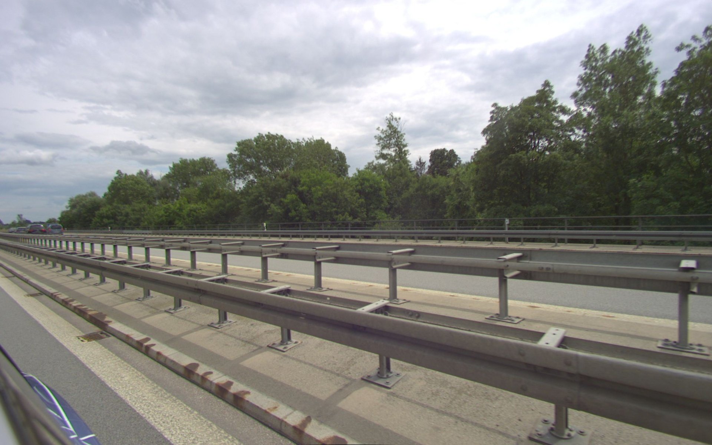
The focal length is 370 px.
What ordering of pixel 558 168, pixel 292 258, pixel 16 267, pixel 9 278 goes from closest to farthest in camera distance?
pixel 292 258 → pixel 9 278 → pixel 16 267 → pixel 558 168

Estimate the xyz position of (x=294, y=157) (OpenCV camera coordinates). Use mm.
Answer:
(-9235, -10326, 61129)

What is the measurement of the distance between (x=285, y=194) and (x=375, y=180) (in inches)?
462

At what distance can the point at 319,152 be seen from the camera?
2914 inches

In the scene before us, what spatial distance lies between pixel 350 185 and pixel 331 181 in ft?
8.81

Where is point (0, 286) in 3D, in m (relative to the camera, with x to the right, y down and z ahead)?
(-9.06, 1.65, 9.60)

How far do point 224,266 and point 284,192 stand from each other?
4225 centimetres

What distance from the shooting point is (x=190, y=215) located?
67.9 meters

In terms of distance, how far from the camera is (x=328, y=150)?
74.7 metres

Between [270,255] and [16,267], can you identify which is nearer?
[270,255]

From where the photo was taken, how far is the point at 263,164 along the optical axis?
70.8m

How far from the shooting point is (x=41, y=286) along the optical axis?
29.0 feet

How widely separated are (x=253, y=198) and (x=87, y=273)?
139ft

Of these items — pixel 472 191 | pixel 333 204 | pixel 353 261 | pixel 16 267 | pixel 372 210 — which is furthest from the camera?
pixel 372 210

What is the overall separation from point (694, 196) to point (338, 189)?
31.9 metres

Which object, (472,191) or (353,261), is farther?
(472,191)

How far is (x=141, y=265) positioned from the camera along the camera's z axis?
9208 millimetres

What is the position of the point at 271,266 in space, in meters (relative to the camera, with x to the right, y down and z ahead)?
(-2.01, 1.13, 9.43)

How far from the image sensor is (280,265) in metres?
9.54

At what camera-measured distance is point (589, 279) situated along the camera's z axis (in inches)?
135

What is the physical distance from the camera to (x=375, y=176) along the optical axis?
47.6m

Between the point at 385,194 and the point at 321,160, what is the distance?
30.3 meters

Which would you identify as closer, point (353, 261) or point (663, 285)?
point (663, 285)
